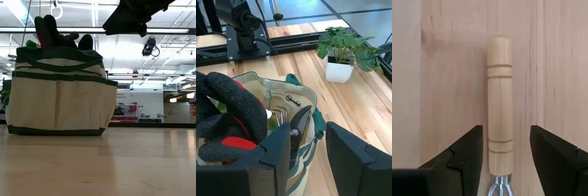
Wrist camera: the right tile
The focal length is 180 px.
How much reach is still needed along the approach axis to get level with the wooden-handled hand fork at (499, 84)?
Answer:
2.6 centimetres.
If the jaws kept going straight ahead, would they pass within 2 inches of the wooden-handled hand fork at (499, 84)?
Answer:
Yes.
